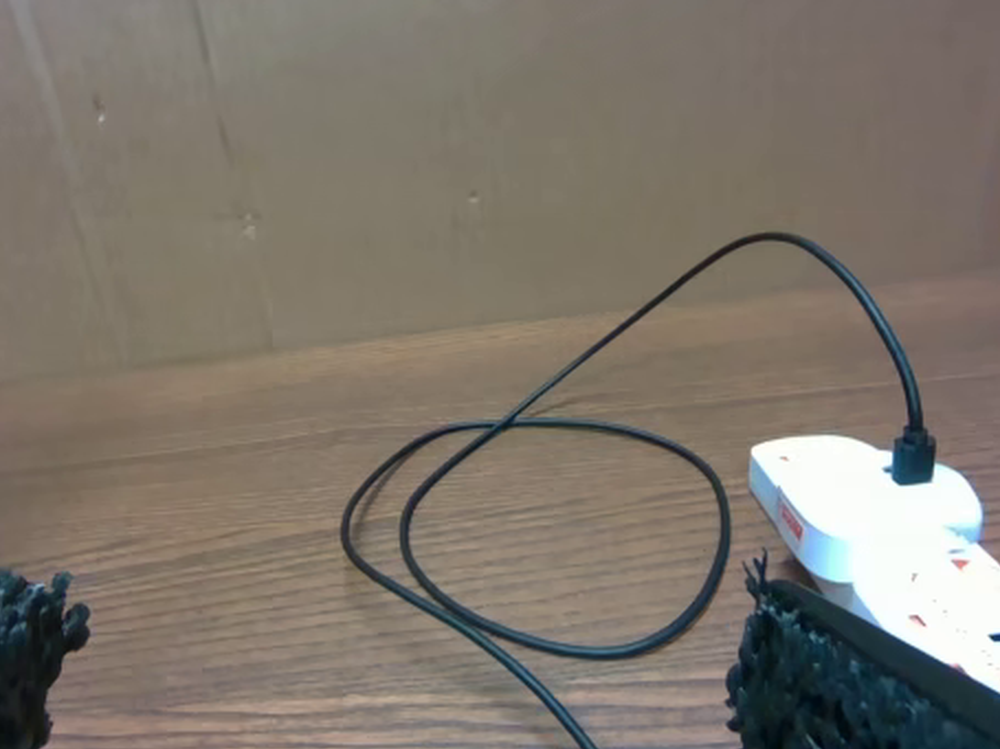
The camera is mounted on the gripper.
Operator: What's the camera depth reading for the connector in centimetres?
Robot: 28.3 centimeters
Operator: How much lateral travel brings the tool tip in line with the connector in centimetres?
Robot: 20.2 centimeters to the right
